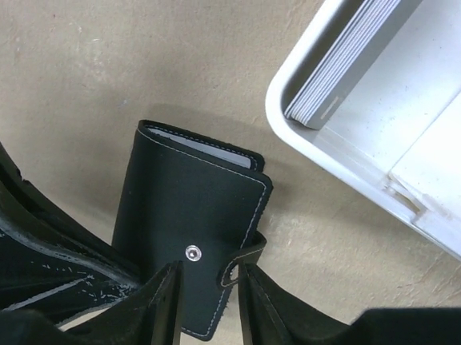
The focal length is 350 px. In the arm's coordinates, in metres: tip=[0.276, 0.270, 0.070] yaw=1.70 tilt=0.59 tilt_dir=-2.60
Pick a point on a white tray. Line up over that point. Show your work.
White tray: pixel (432, 139)
Spot straight below the gripper: (224, 258)
Gap right in the image ≈ 0.096 m
Gap up in the image ≈ 0.057 m
Image right, in the arm's axes = (cos(yaw), sin(yaw)) = (cos(1.70), sin(1.70)) = (-0.129, 0.992)
Image up, in the arm's axes = (-sin(yaw), cos(yaw)) = (-0.992, -0.129)
Move = gap right × image right + gap up × image up = 0.096 × (-0.129, 0.992) + 0.057 × (-0.992, -0.129) = (-0.069, 0.088) m
New position = tip + move = (0.276, 0.270) + (-0.069, 0.088) = (0.207, 0.358) m
Distance to move = √((-0.069)² + 0.088²) = 0.112 m
Lined up to begin with (within 0.02 m)? 0.112 ≥ 0.02, so no
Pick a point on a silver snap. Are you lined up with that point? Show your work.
Silver snap: pixel (194, 253)
Spot straight below the gripper: (224, 258)
Gap right in the image ≈ -0.017 m
Gap up in the image ≈ -0.002 m
Image right, in the arm's axes = (cos(yaw), sin(yaw)) = (cos(1.70), sin(1.70)) = (-0.129, 0.992)
Image up, in the arm's axes = (-sin(yaw), cos(yaw)) = (-0.992, -0.129)
Move = gap right × image right + gap up × image up = -0.017 × (-0.129, 0.992) + (-0.002) × (-0.992, -0.129) = (0.004, -0.017) m
New position = tip + move = (0.276, 0.270) + (0.004, -0.017) = (0.280, 0.253) m
Distance to move = √(0.004² + (-0.017)²) = 0.017 m
Lined up (within 0.02 m)? 0.017 < 0.02, so yes
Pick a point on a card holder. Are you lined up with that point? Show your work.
Card holder: pixel (196, 188)
Spot straight below the gripper: (224, 258)
Gap right in the image ≈ -0.015 m
Gap up in the image ≈ 0.034 m
Image right, in the arm's axes = (cos(yaw), sin(yaw)) = (cos(1.70), sin(1.70)) = (-0.129, 0.992)
Image up, in the arm's axes = (-sin(yaw), cos(yaw)) = (-0.992, -0.129)
Move = gap right × image right + gap up × image up = -0.015 × (-0.129, 0.992) + 0.034 × (-0.992, -0.129) = (-0.032, -0.019) m
New position = tip + move = (0.276, 0.270) + (-0.032, -0.019) = (0.244, 0.251) m
Distance to move = √((-0.032)² + (-0.019)²) = 0.037 m
Lined up (within 0.02 m)? 0.037 ≥ 0.02, so no
